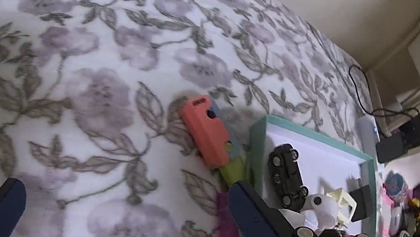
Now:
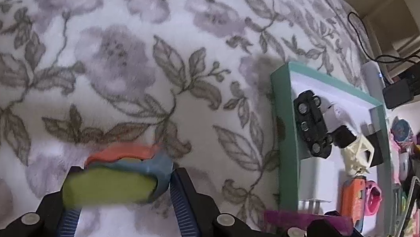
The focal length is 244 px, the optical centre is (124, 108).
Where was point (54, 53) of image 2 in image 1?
[47, 87]
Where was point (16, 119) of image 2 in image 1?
[6, 138]
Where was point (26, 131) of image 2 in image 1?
[13, 150]
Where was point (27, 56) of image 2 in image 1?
[24, 86]
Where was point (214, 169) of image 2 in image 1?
[176, 209]
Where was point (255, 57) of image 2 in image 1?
[237, 108]
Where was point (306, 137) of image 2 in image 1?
[278, 189]
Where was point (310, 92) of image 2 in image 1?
[288, 146]
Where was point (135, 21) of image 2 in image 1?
[124, 66]
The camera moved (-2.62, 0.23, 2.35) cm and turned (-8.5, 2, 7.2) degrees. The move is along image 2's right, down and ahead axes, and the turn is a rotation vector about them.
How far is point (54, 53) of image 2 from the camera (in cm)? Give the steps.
Match in image 1: (47, 87)
Lens distortion: too large to triangulate
Depth by eye ≈ 19.3 cm
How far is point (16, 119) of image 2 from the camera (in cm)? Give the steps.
Match in image 1: (6, 138)
Lens distortion: too large to triangulate
Depth by eye ≈ 17.0 cm
